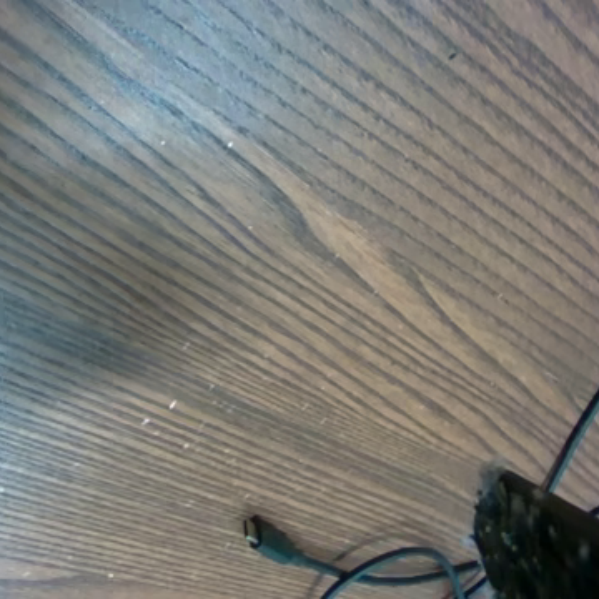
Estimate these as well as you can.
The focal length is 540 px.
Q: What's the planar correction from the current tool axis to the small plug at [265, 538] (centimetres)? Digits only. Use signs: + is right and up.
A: (2, -12)
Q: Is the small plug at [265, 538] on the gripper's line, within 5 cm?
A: No.
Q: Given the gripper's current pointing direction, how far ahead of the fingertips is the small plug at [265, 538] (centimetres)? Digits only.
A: 9
